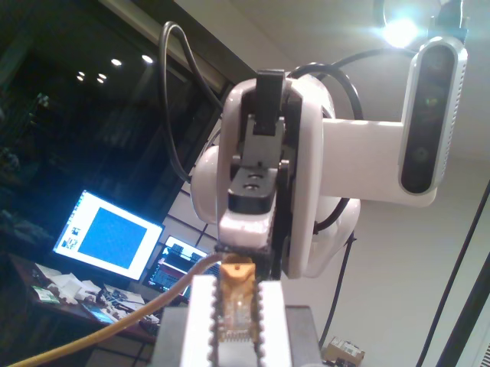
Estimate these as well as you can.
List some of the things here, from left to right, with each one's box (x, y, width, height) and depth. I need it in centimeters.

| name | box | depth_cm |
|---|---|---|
| computer monitor | [53, 190, 110, 90] | 188.8 |
| computer monitor | [144, 236, 76, 64] | 231.2 |
| cardboard box | [322, 337, 42, 30] | 274.2 |

